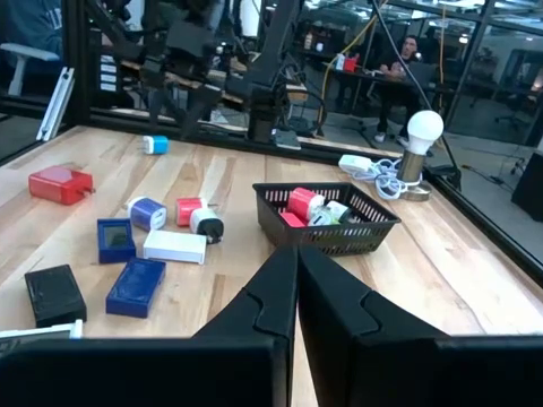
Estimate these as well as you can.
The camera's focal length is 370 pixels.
Splitting the image down the middle and listing items per half, on which half's list, right or left, does the blue block at 138,282 appear? Answer: Left
Which half of the photo, right or left, would you crop off to keep the blue block at 138,282? Answer: Right
